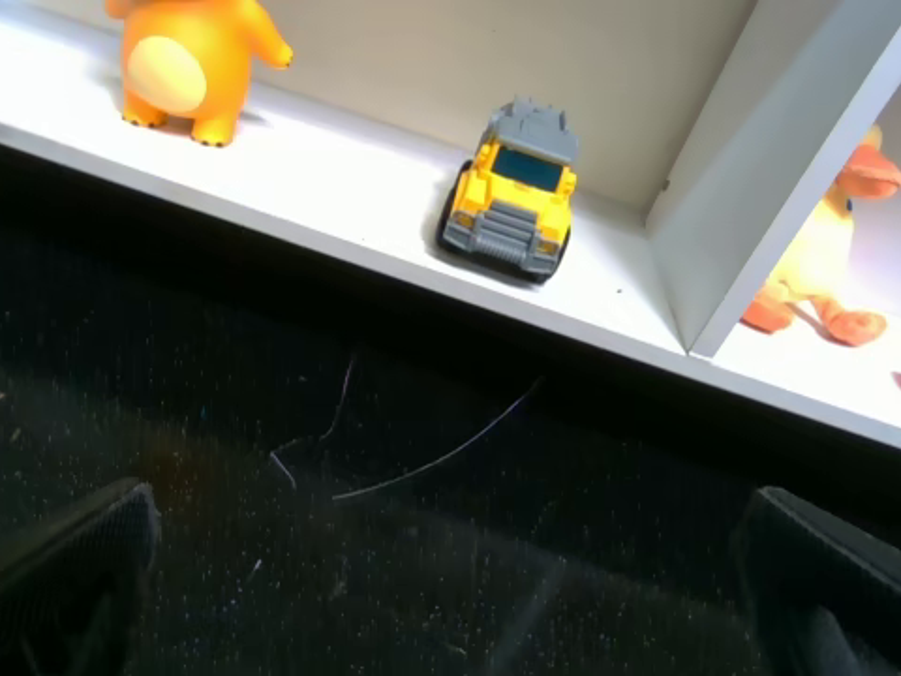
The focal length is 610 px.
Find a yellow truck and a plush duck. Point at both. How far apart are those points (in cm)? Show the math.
Yellow truck: at (505, 216), depth ≈ 28.3 cm
Plush duck: at (806, 278), depth ≈ 35.4 cm
Difference across the image ≈ 18.9 cm
Depth difference = 35.4 − 28.3 = 7.1 cm
Distance = √(difference across the image² + depth difference²) = √(18.9² + 7.1²) = 20.2 cm
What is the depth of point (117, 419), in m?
0.290
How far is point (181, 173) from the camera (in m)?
0.312
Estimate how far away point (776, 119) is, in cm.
29.2
